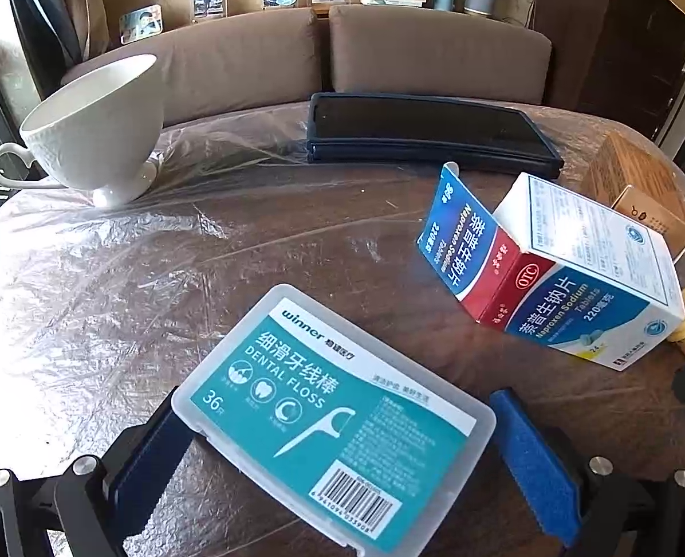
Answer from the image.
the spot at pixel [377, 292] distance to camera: 137 millimetres
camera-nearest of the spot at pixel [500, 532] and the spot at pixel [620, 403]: The spot at pixel [500, 532]
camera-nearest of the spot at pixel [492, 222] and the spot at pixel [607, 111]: The spot at pixel [492, 222]
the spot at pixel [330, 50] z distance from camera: 1071 millimetres
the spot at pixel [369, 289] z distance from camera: 138 millimetres
